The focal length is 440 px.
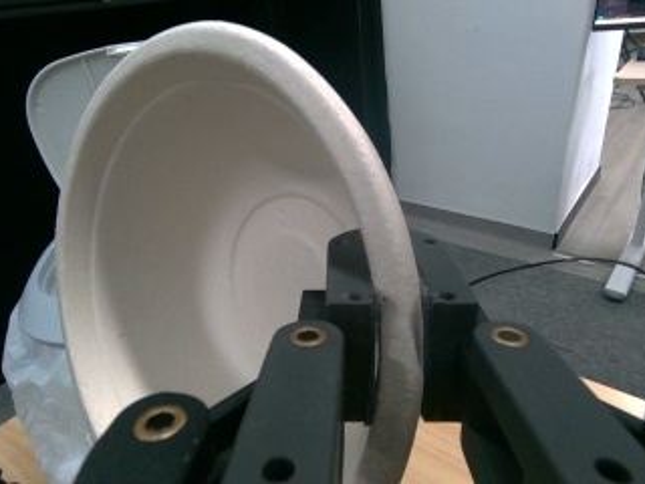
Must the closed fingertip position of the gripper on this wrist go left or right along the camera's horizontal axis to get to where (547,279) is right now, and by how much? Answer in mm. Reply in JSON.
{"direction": "right", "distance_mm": 801}

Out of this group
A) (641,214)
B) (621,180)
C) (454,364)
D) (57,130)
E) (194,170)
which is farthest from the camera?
(621,180)

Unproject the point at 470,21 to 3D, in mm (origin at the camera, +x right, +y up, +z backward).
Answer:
(518, 770, -1497)

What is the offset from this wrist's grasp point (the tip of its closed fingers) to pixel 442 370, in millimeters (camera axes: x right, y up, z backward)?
(7, -17, 34)

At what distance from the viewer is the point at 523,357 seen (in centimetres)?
6.5

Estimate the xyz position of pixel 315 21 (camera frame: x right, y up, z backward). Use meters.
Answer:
(-0.019, 0.645, -1.278)

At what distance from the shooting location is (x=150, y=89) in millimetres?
159

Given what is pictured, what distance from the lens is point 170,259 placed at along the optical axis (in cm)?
19.6

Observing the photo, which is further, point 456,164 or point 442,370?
point 456,164

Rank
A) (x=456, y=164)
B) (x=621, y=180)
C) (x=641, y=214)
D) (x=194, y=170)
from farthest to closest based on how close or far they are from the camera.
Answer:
(x=621, y=180)
(x=456, y=164)
(x=641, y=214)
(x=194, y=170)

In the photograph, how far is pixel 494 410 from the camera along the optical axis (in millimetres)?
62

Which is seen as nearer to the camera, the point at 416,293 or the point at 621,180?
the point at 416,293

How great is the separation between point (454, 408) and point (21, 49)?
122.1 cm

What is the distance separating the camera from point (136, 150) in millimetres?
180

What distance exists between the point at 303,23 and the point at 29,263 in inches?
39.14

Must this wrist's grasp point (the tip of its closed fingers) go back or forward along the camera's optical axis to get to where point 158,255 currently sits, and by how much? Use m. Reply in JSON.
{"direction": "forward", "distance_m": 0.084}

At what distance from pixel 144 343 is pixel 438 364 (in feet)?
0.50

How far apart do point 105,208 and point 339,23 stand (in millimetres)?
1243

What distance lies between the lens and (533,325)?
135.8 cm

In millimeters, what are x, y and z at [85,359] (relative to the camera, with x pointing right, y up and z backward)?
(-97, -48, -183)

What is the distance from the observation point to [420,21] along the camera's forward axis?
63.62 inches

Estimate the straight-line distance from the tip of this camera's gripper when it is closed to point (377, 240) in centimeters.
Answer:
3.0

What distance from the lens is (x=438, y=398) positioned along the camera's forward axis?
8.0 centimetres

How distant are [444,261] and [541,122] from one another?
166.0 cm

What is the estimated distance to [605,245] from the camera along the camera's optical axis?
1.67 metres

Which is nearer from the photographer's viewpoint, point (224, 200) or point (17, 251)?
point (224, 200)

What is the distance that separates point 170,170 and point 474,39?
1.62m
